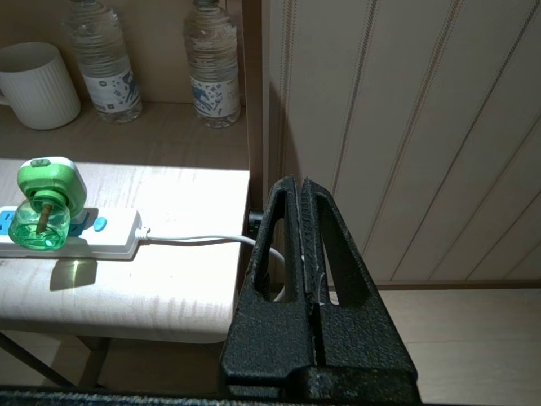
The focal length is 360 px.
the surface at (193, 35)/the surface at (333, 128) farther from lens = surface at (333, 128)
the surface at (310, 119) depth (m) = 0.68
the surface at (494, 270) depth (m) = 1.06
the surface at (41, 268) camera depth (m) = 0.39
